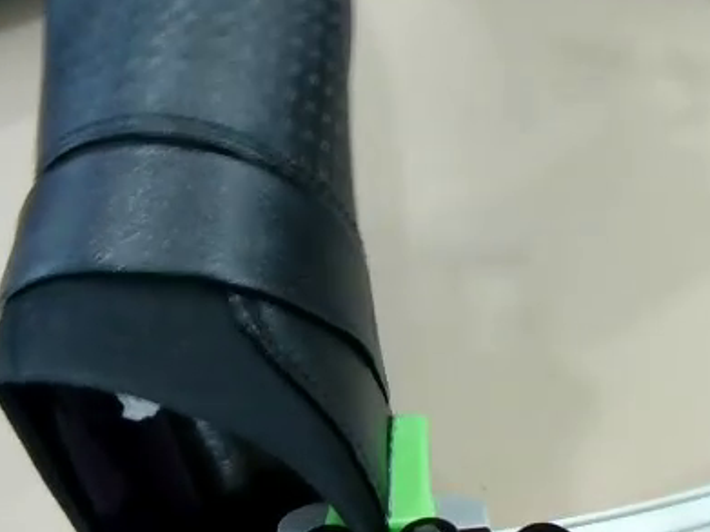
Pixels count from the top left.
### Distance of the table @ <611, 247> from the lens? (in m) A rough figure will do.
0.38 m

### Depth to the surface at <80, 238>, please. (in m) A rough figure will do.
0.09 m

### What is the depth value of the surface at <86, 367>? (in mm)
85 mm

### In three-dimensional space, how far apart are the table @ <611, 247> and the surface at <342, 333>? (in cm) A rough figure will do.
32 cm

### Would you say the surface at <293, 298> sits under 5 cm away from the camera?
no

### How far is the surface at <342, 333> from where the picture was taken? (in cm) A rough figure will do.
10 cm

